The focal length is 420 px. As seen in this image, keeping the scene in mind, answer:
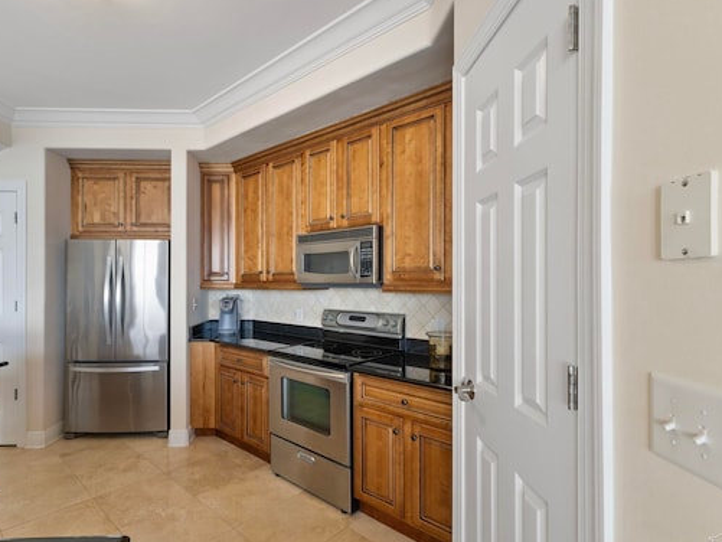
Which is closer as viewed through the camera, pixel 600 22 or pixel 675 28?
pixel 675 28

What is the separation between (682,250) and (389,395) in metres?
1.79

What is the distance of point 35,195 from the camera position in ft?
10.3

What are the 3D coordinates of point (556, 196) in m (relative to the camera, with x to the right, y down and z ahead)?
(0.42, -0.16, 0.94)

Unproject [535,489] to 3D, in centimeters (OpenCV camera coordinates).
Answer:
(41, 52, 103)

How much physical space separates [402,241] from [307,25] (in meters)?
1.28

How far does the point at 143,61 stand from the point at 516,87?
7.65 feet

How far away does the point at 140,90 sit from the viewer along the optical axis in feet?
9.27

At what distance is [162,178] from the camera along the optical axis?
11.8 ft

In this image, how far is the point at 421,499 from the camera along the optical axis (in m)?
2.11

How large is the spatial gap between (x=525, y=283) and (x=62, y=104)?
354cm

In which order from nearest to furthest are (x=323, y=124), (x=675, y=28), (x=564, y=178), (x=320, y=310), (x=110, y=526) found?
(x=675, y=28) → (x=564, y=178) → (x=110, y=526) → (x=323, y=124) → (x=320, y=310)

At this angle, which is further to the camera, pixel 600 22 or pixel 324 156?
pixel 324 156

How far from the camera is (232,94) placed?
2.91 meters

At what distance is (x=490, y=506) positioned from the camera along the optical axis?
4.23 ft

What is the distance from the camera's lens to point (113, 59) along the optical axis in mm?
2421

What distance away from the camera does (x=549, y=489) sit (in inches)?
37.7

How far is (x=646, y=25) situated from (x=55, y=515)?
10.6 feet

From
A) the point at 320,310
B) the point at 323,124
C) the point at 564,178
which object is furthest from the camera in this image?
the point at 320,310

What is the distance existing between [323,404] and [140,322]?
182 centimetres

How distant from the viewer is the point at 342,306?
10.6ft

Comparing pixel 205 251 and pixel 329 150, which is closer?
pixel 329 150

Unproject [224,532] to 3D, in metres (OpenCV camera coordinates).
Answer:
(-0.74, 1.40, 2.17)
